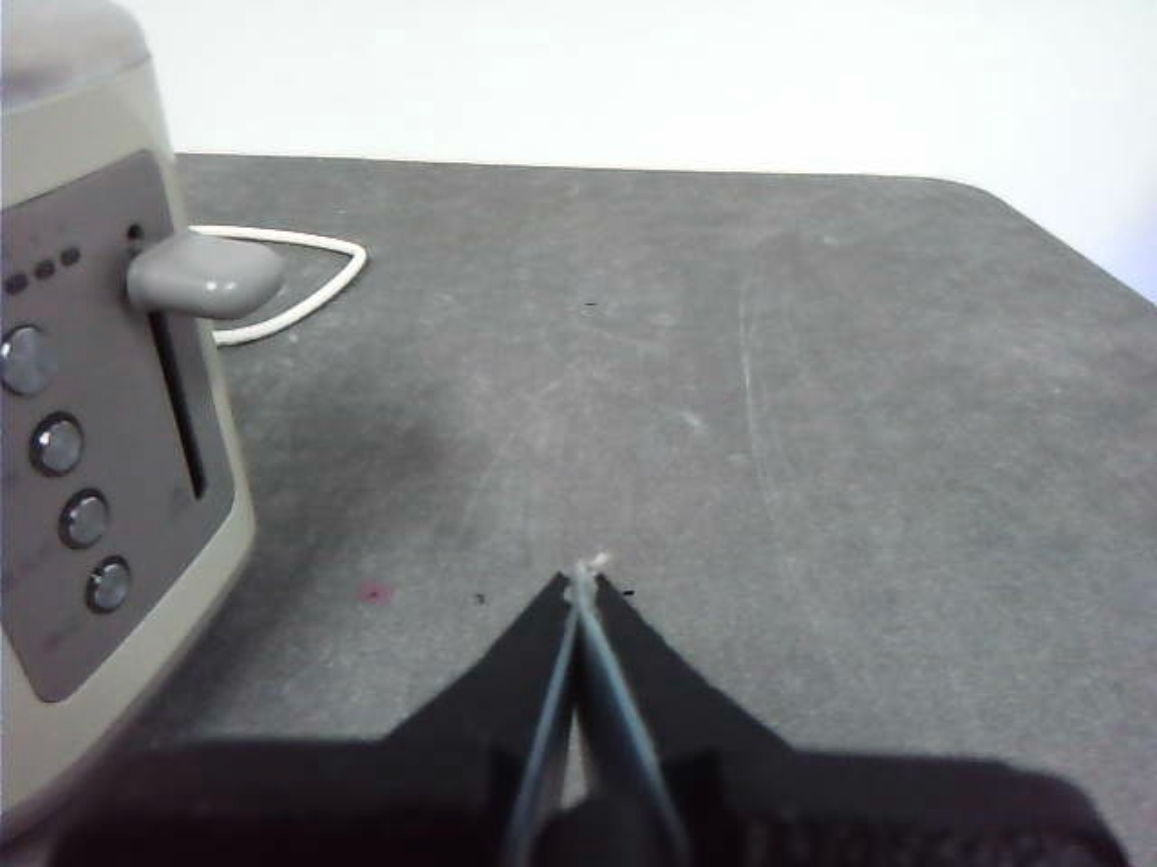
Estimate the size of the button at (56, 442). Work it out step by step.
True size ≈ 1.3 cm
Edges: (56, 414), (56, 474)
Size in pixels = 474 − 414 = 60 px
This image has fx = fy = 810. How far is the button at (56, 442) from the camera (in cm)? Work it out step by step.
Depth = focal length × true size / size in pixels = 810 × 1.3 / 60 = 17.6 cm
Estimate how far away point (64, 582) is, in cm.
18.6
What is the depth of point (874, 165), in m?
0.755
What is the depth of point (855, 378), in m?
0.438
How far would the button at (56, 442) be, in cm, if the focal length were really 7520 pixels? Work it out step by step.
Depth = focal length × true size / size in pixels = 7520 × 1.3 / 60 = 162.9 cm
